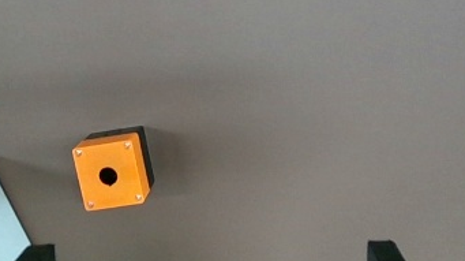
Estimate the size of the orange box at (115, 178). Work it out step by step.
True size ≈ 8.9 cm
Edges: (106, 132), (121, 205)
Size in pixels = √((121 - 106)² + (205 - 132)²) = 75 px
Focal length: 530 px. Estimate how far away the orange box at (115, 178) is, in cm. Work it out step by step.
Distance = focal length · true size / size in pixels = 530 · 8.9 / 75 = 62.9 cm
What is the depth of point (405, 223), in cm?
67.6
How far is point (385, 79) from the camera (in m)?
0.649
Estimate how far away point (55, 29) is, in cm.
65.5
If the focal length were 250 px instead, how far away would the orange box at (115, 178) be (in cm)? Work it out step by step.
Distance = focal length · true size / size in pixels = 250 · 8.9 / 75 = 29.7 cm
